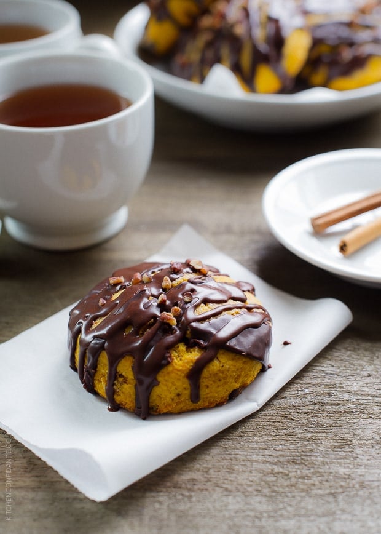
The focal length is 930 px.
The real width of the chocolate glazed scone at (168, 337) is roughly 3.3 inches.
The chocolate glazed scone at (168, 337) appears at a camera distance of 14.9 inches.
